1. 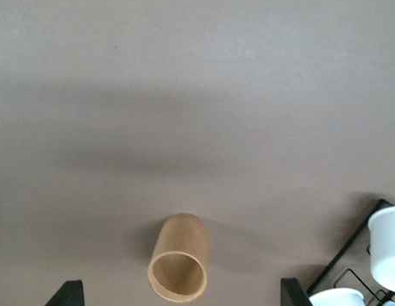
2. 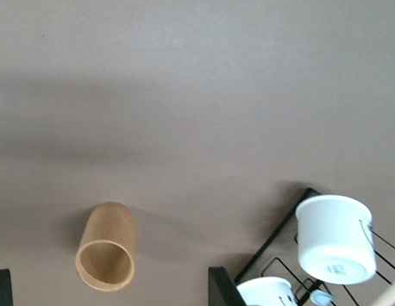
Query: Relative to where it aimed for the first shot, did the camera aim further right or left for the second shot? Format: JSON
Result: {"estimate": "right"}
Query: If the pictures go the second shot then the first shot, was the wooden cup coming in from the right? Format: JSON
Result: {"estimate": "no"}
